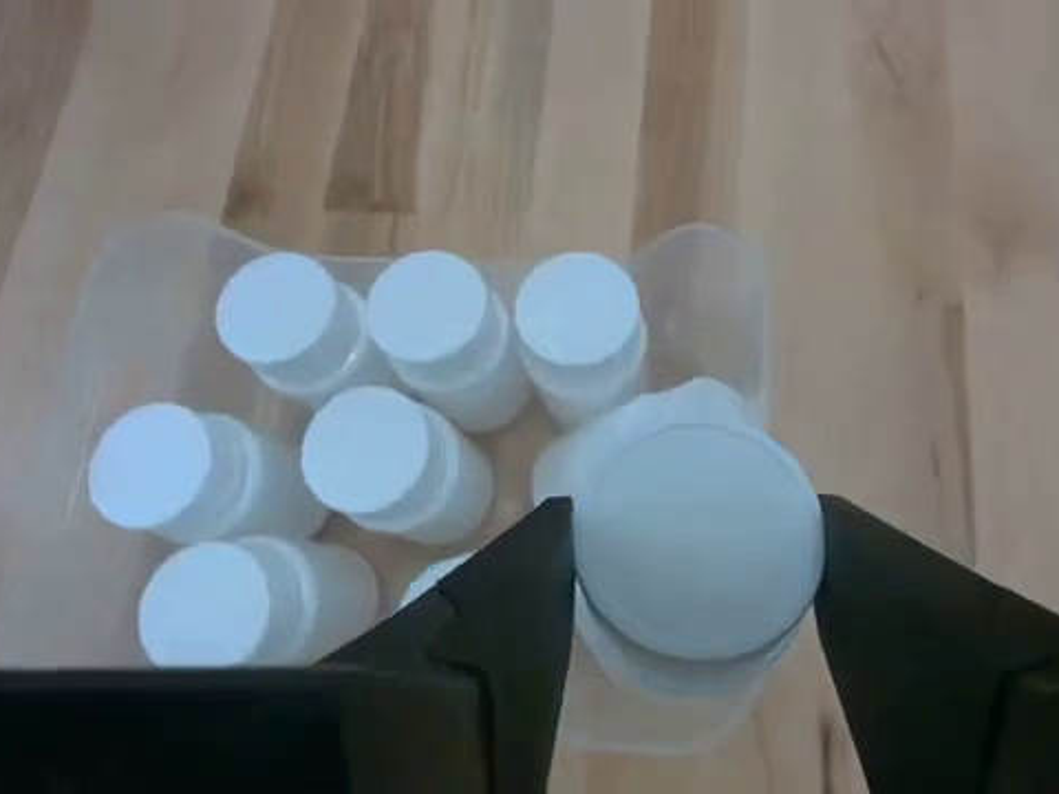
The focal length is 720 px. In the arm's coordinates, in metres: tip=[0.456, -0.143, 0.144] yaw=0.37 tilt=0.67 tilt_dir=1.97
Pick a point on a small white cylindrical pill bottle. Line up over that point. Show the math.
Small white cylindrical pill bottle: pixel (693, 548)
Where the gripper would land: (692, 524)
Gap right in the image ≈ -0.001 m
Gap up in the image ≈ -0.005 m
Image right, in the arm's axes = (cos(yaw), sin(yaw)) = (cos(0.37), sin(0.37)) = (0.932, 0.362)
Image up, in the arm's axes = (-sin(yaw), cos(yaw)) = (-0.362, 0.932)
Move = gap right · image right + gap up · image up = -0.001 · (0.932, 0.362) + (-0.005) · (-0.362, 0.932) = (0.001, -0.005) m
Target = tip + move = (0.456, -0.143) + (0.001, -0.005) = (0.457, -0.148) m
Length of the move = √(0.001² + (-0.005)²) = 0.005 m
Lined up before moving (within 0.02 m)? 0.005 < 0.02, so yes
